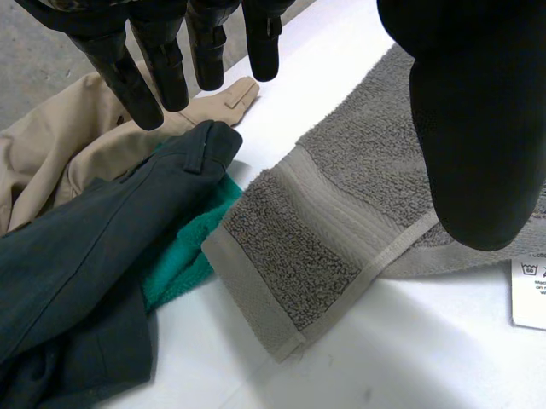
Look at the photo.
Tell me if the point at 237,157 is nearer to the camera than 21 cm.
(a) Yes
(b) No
b
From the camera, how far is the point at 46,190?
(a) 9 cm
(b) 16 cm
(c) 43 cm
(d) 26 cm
c
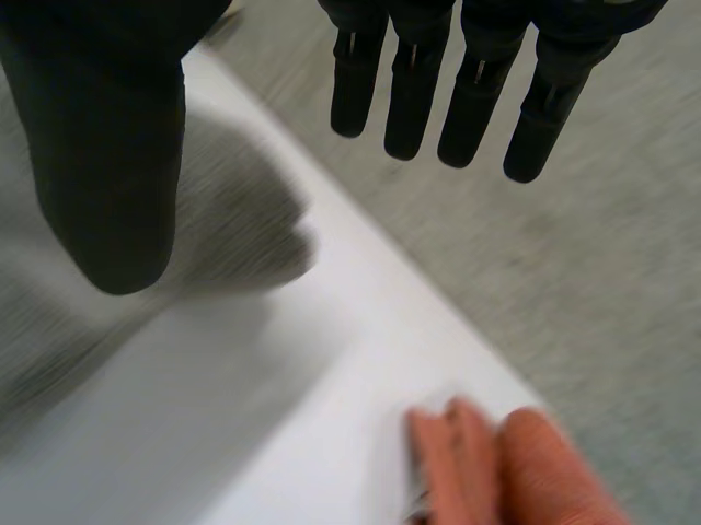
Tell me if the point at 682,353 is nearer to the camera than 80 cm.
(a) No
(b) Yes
b
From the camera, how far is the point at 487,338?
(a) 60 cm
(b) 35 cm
a
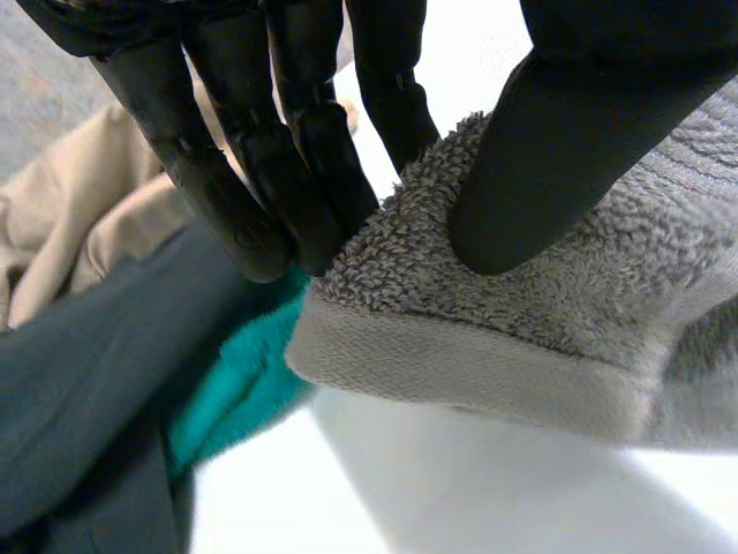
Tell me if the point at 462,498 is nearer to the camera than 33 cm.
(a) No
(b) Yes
b
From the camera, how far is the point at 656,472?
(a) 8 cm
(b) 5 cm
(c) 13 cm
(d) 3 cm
c
